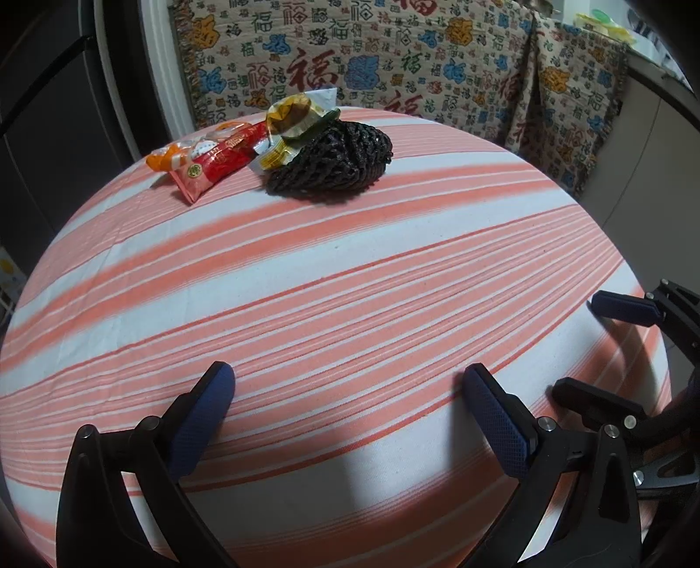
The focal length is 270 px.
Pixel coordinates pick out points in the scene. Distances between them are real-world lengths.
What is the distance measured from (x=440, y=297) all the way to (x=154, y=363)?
0.514 ft

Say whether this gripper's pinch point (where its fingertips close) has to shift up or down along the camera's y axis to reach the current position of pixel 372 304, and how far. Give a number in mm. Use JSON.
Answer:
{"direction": "up", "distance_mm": 30}

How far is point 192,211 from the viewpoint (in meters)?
0.19

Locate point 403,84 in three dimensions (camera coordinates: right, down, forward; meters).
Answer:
(0.144, -0.540, 0.542)

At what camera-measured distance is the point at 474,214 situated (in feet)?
0.60

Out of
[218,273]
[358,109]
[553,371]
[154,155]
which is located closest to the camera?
[553,371]

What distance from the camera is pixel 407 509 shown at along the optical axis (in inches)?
3.18

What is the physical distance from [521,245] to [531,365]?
3.65 inches

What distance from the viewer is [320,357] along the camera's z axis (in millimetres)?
121

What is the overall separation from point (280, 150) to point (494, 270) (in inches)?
6.60

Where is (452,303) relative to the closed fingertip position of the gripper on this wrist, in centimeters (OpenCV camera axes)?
(5.6, -3.1, 0.7)

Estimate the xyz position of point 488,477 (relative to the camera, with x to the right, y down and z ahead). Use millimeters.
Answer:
(59, 77, 85)

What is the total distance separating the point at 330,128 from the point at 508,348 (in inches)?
6.67

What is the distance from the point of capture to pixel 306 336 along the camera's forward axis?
0.13 metres

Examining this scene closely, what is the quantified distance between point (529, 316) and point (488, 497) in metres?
0.10

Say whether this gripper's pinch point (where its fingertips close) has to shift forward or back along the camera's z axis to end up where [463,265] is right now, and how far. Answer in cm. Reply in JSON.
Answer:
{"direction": "forward", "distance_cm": 2.2}

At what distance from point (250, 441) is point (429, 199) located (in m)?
0.19

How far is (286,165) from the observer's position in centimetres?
17.7

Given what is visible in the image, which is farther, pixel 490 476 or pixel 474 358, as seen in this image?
pixel 474 358

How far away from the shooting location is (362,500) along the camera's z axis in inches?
3.30

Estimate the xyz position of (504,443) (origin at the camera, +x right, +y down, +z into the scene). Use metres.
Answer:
(0.052, 0.049, 0.070)

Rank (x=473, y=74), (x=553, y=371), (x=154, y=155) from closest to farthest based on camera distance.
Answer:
(x=553, y=371) < (x=154, y=155) < (x=473, y=74)

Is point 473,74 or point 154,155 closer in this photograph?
point 154,155

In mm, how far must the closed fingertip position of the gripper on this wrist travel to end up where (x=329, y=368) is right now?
15

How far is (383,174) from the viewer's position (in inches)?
8.32

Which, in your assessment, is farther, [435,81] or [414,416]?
[435,81]

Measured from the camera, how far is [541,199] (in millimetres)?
206
